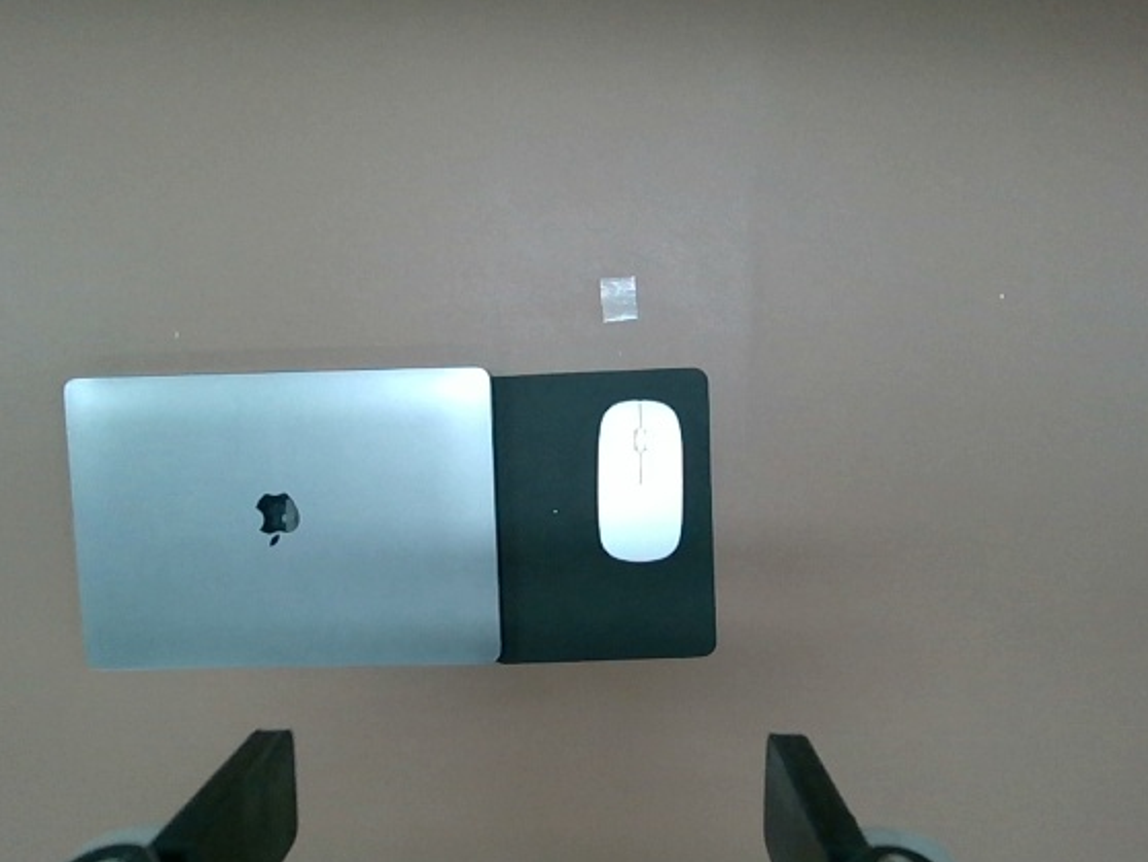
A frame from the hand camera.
If someone subtracted the length of the white mouse from the length of the laptop and got a negative number, did they make an error?
Yes
In the picture, if the laptop slid a little to the right, would the sideways gap between the laptop and the white mouse widen?
No
In a 1x2 grid whose cells are indexed by decreasing x, which cell contains the laptop, column 0 or column 1?
Column 1
